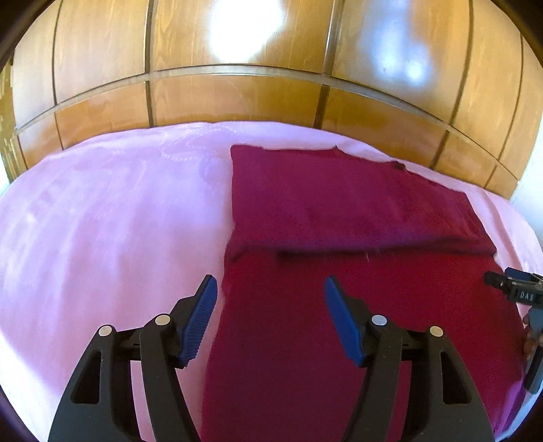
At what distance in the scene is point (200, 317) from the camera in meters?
0.09

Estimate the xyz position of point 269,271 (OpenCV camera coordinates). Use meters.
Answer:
(-0.002, 0.036, 0.160)

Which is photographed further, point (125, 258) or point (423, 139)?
point (423, 139)

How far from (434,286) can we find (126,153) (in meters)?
0.49

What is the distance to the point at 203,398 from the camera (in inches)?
3.68

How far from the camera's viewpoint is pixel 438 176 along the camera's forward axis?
39.0cm

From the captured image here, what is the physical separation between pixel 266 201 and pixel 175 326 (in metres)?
0.15

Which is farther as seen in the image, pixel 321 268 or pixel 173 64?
pixel 173 64

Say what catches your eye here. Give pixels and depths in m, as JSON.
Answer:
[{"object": "pink bed", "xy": [102, 221], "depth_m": 0.184}, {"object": "shirt", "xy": [356, 289], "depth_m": 0.158}]

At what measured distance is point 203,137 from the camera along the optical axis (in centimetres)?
34.0

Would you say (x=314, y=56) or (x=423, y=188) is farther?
(x=314, y=56)

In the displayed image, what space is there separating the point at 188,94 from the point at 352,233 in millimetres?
434

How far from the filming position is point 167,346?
6.1 centimetres

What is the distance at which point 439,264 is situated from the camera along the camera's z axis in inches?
7.15

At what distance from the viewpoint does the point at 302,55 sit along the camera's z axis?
314mm

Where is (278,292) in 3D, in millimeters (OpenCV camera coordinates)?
(5, 51, 152)

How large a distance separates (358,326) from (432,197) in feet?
0.92

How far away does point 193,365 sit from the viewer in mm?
111
